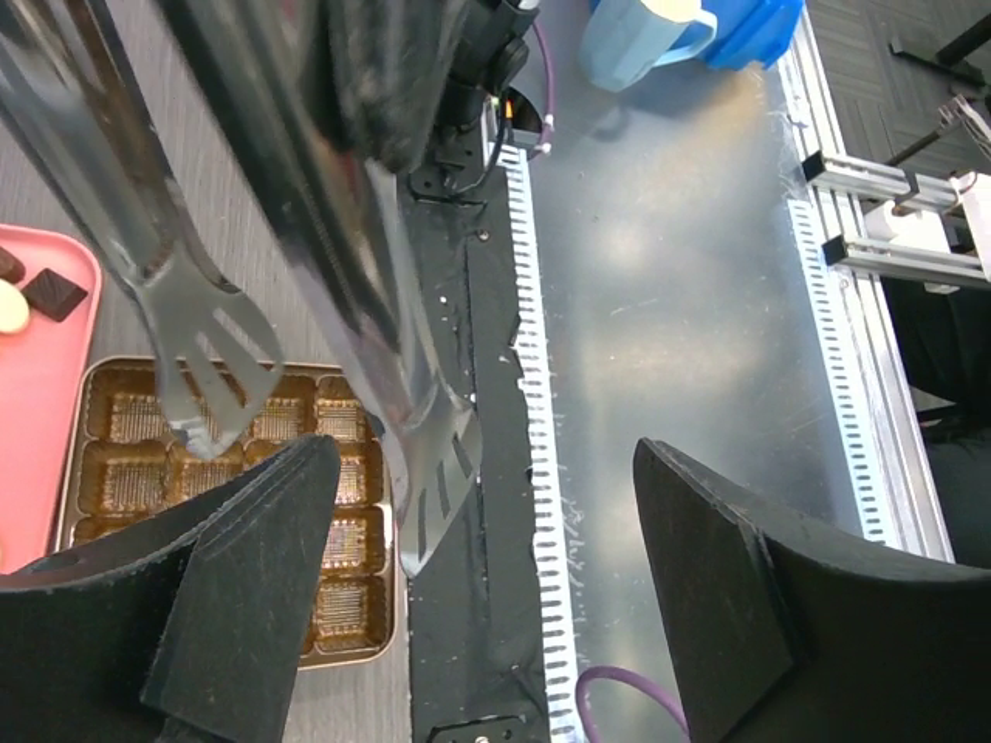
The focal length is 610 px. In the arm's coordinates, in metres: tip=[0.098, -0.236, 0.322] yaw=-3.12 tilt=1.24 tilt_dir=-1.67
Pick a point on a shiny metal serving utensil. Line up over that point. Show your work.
Shiny metal serving utensil: at (73, 109)
Where the gripper would land: (337, 539)
Offset right in the image ≈ -0.084 m
Offset up in the image ≈ 0.039 m
Image right, in the arm's axes = (cos(yaw), sin(yaw)) = (cos(-3.12), sin(-3.12)) = (-1.000, -0.022)
Image up, in the arm's axes = (-sin(yaw), cos(yaw)) = (0.022, -1.000)
Move = offset right × image right + offset up × image up = -0.084 × (-1.000, -0.022) + 0.039 × (0.022, -1.000) = (0.085, -0.037) m
Goal = tip + move = (0.098, -0.236) + (0.085, -0.037) = (0.183, -0.273) m
Distance to move = √(0.085² + (-0.037)²) = 0.093 m
Already lined up (within 0.02 m)? 0.093 ≥ 0.02, so no
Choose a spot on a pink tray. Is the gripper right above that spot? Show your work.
Pink tray: at (42, 359)
Where the gripper would land: (337, 539)
Offset right in the image ≈ -0.195 m
Offset up in the image ≈ 0.105 m
Image right, in the arm's axes = (cos(yaw), sin(yaw)) = (cos(-3.12), sin(-3.12)) = (-1.000, -0.022)
Image up, in the arm's axes = (-sin(yaw), cos(yaw)) = (0.022, -1.000)
Move = offset right × image right + offset up × image up = -0.195 × (-1.000, -0.022) + 0.105 × (0.022, -1.000) = (0.197, -0.101) m
Goal = tip + move = (0.098, -0.236) + (0.197, -0.101) = (0.295, -0.337) m
Distance to move = √(0.197² + (-0.101)²) = 0.221 m
Lined up (within 0.02 m)? 0.221 ≥ 0.02, so no
